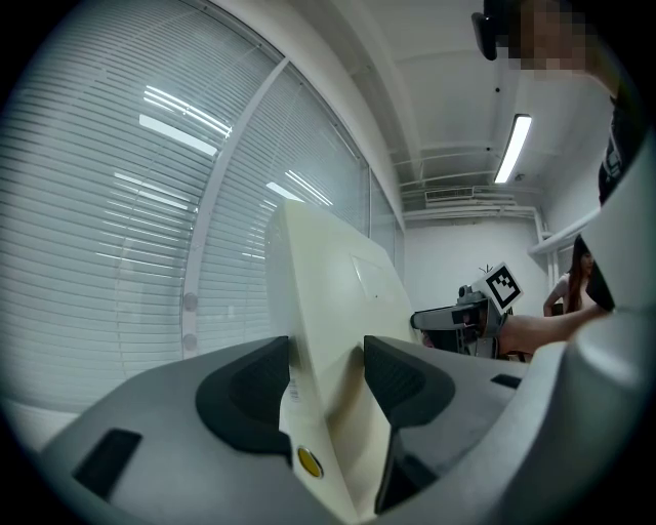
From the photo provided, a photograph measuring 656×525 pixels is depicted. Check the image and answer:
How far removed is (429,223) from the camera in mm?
3035

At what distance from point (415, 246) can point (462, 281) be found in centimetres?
120.0

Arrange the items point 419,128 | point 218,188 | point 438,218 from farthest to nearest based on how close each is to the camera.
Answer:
point 438,218, point 419,128, point 218,188

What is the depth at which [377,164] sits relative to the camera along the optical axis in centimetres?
153.7

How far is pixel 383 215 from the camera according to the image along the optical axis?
1702mm

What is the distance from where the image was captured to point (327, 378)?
3.26 inches

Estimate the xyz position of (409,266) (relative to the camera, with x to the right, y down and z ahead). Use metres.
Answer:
(1.710, 0.082, 3.041)

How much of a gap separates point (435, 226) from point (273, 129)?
3591 mm

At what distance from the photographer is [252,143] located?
0.411 metres

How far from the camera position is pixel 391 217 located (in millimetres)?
2021

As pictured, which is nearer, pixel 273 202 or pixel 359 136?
pixel 273 202

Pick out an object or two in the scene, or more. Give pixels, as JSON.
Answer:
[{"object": "folder", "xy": [329, 298]}]

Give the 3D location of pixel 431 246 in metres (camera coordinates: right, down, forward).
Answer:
(2.173, -0.331, 2.920)

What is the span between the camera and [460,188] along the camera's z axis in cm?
224.6

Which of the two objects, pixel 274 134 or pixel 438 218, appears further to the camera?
pixel 438 218

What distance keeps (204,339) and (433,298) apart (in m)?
3.389

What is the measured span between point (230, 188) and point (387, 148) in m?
2.803

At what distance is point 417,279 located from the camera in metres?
2.900
